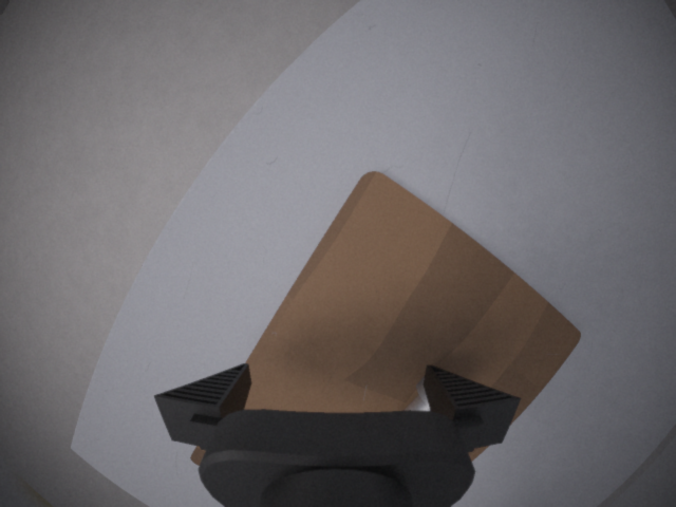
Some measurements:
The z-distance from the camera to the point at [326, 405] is 0.18 meters.
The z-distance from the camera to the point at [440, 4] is 0.13 meters.
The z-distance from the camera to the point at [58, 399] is 0.98 meters.
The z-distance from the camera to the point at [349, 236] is 0.16 meters.
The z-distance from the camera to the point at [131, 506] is 1.21 meters.
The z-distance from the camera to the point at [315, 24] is 0.69 meters.
